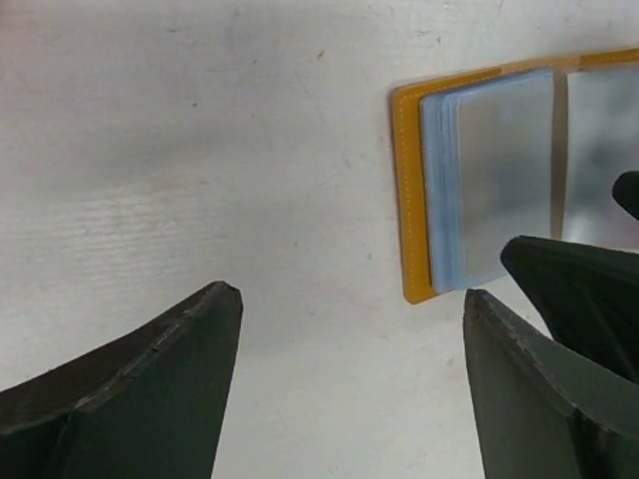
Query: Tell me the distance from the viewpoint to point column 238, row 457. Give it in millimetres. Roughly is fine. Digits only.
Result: 289
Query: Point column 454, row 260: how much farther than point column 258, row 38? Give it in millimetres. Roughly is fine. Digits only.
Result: 53
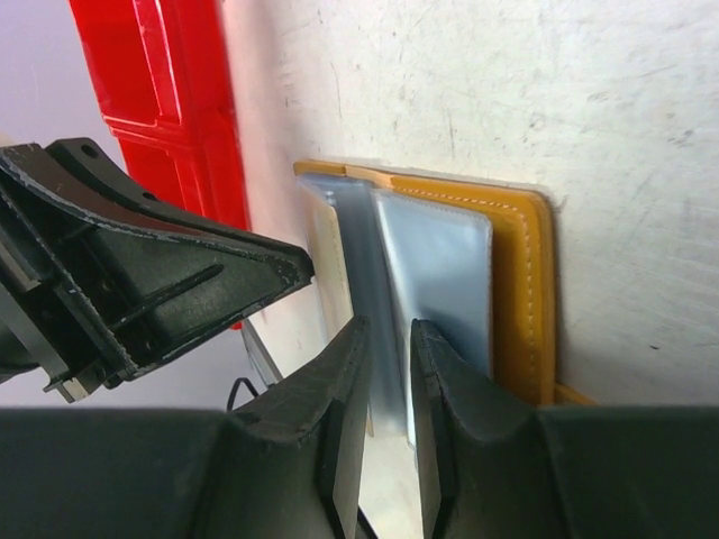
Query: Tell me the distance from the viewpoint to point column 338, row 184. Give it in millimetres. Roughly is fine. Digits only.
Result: 163
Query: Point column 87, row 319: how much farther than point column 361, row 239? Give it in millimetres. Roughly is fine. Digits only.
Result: 45
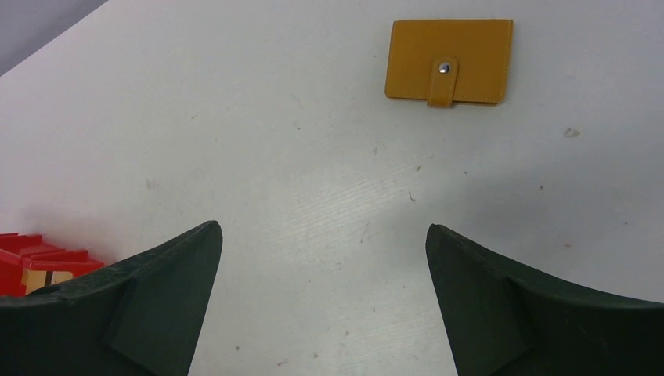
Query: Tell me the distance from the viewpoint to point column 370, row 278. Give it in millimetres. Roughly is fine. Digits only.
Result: 340
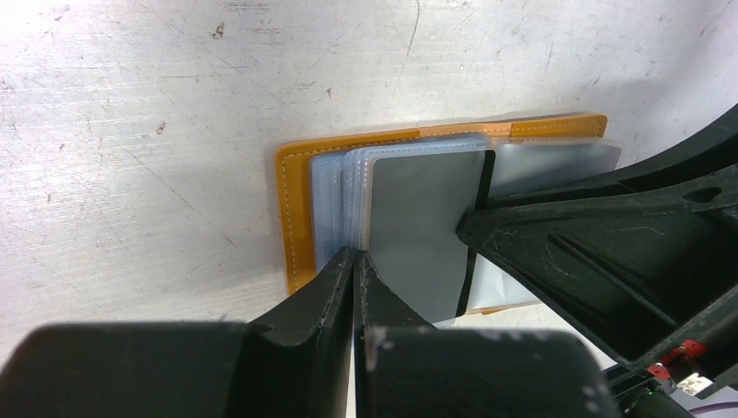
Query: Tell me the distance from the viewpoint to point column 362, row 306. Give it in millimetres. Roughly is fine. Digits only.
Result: 88
